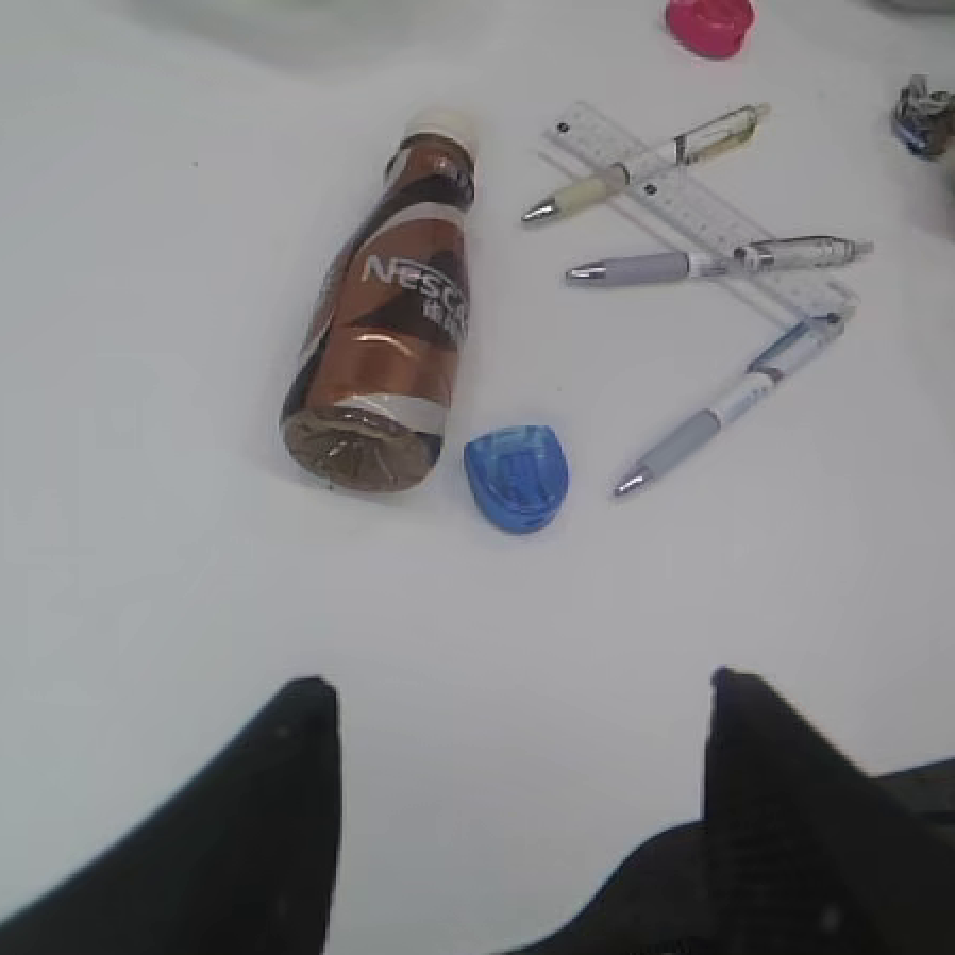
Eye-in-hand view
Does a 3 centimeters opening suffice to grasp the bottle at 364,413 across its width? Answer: Nope.
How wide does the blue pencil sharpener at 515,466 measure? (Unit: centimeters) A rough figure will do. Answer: 4 centimeters.
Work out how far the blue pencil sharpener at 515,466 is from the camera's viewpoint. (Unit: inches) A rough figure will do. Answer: 16 inches.
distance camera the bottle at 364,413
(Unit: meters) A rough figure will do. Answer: 0.35 meters.
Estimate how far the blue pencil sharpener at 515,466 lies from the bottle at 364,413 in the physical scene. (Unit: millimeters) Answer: 70 millimeters.
